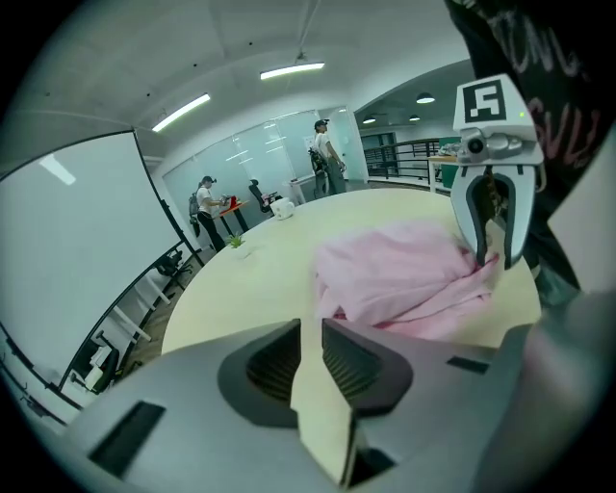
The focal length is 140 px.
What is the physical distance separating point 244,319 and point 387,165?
15.121ft

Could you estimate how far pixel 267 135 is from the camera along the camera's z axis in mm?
2959

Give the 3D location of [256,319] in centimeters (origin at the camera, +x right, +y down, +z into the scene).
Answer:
(-9.3, 12.7, 23.9)

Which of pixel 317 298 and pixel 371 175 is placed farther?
pixel 371 175

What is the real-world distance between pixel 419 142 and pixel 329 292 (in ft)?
11.992

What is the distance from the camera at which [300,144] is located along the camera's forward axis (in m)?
3.246

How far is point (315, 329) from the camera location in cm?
18.9

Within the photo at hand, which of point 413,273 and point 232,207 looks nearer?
point 413,273

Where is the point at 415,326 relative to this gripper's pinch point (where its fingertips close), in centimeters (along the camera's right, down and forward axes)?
(12.6, 4.4, 3.5)

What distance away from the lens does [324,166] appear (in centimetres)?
220.9

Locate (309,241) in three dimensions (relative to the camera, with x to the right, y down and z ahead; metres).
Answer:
(0.004, -0.023, 0.419)

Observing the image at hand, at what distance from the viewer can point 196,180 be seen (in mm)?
2950

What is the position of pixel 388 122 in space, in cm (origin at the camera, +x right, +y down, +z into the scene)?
(304.5, -480.2, 404.0)

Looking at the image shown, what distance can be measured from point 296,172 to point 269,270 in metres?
3.788

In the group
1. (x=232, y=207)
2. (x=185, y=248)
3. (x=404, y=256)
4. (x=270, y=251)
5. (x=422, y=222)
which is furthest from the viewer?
(x=185, y=248)

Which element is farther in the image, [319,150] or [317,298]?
[319,150]

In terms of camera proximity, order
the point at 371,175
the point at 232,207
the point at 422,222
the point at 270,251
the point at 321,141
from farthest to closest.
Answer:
the point at 371,175
the point at 232,207
the point at 321,141
the point at 270,251
the point at 422,222

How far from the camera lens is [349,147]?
3.773m

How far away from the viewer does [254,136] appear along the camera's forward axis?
2.896 m

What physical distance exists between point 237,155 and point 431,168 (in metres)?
3.878

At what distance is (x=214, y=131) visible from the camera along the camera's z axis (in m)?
2.567

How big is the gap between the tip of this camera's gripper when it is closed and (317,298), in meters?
0.129

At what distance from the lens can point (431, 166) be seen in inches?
50.53

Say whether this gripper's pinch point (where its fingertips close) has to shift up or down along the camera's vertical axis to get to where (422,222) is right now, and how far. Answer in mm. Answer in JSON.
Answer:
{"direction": "up", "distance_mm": 112}

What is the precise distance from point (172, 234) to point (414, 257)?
4.435 metres

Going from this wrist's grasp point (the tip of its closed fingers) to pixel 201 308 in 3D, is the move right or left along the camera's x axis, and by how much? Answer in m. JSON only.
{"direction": "left", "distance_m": 0.286}

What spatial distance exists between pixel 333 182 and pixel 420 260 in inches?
93.80
